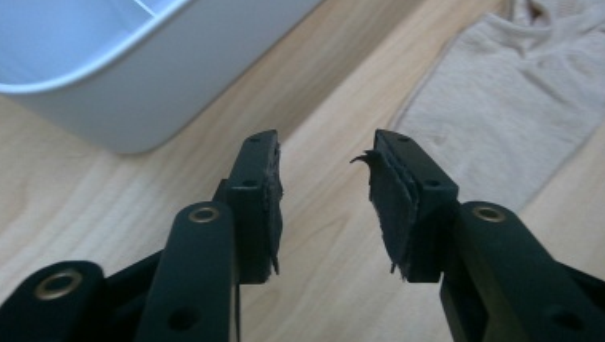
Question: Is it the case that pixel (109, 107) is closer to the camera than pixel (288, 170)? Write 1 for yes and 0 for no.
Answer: 1

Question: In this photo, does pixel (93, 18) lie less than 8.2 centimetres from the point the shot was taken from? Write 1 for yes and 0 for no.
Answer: 0

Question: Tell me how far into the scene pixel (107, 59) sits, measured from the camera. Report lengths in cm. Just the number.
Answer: 11.1

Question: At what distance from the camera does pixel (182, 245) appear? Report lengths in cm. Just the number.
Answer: 6.5

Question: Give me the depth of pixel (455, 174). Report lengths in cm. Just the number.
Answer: 18.4

